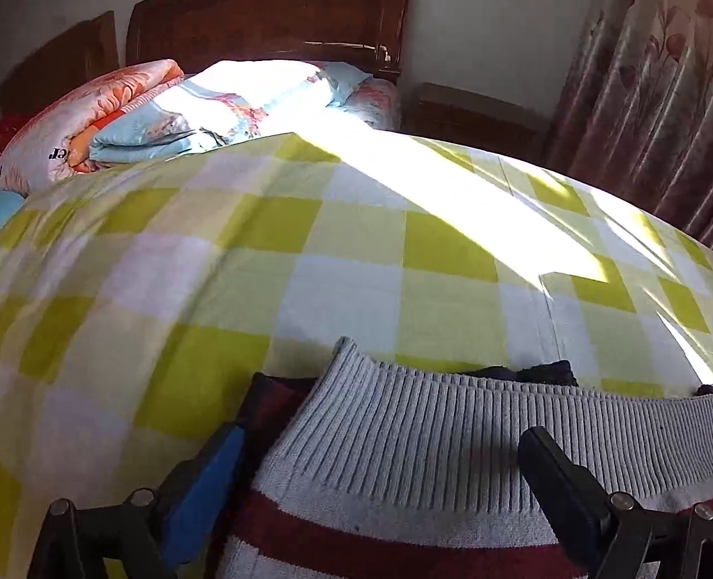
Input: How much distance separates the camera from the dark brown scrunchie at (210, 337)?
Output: I don't see the dark brown scrunchie anywhere in the frame.
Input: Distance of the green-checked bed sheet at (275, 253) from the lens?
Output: Estimated at 7.4 inches.
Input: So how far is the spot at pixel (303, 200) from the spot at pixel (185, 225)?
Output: It comes to 3.2 inches.
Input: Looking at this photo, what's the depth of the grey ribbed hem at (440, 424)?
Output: About 4.5 inches from the camera.
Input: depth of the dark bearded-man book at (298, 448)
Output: This photo doesn't show any dark bearded-man book.
